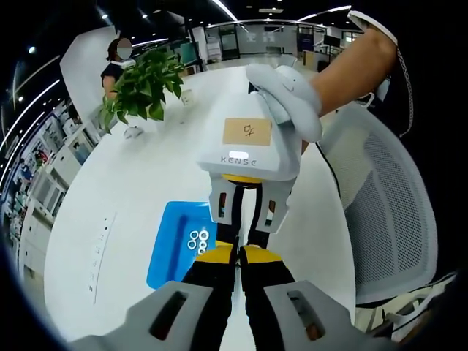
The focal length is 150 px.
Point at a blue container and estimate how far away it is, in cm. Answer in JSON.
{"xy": [187, 229], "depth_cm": 28.6}
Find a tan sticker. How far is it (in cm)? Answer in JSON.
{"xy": [241, 131], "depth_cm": 7.9}
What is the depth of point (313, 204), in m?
0.287
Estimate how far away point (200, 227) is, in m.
0.286
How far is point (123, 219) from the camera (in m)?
0.318
